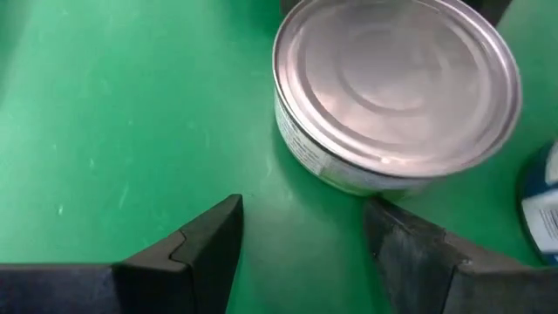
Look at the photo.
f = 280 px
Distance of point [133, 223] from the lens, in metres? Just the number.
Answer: 0.106
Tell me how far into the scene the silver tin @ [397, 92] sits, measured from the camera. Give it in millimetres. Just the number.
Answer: 87
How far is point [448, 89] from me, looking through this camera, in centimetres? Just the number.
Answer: 8.6
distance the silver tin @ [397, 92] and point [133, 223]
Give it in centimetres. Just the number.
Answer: 10.4
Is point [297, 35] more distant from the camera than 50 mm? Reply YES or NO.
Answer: YES
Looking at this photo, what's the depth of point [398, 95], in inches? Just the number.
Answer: 3.4
